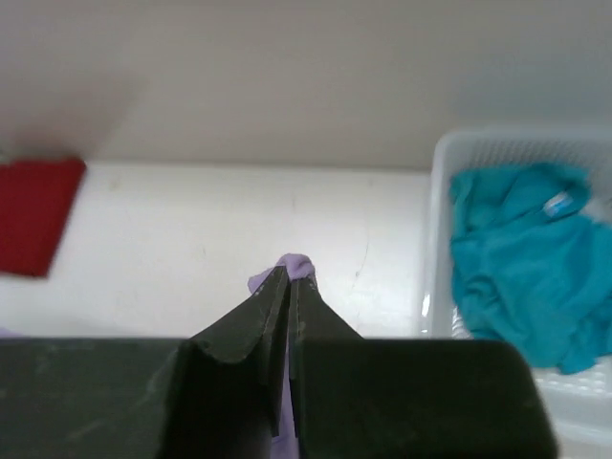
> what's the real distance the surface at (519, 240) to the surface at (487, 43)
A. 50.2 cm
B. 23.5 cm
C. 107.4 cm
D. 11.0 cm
B. 23.5 cm
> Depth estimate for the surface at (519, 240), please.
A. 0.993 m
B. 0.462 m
B. 0.462 m
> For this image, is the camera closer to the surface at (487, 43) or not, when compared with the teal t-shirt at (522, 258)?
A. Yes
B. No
A. Yes
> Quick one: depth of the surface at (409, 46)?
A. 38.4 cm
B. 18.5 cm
A. 38.4 cm
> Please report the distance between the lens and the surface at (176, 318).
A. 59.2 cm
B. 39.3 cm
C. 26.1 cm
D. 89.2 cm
A. 59.2 cm
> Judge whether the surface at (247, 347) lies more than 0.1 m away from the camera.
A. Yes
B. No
B. No
